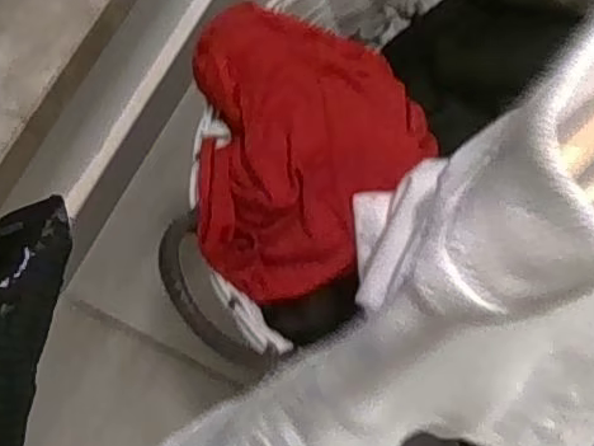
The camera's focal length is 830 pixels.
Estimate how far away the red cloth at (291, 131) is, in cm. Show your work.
Real span ≈ 18.7 cm
Endpoints: (204, 255), (355, 43)
Apparent span = √((355 − 204)² + (255 − 43)²) = 260 px
Depth = focal length × real span / apparent span = 830 × 18.7 / 260 = 59.7 cm
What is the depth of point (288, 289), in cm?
59.3
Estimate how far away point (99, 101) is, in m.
0.821
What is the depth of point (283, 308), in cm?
59.6
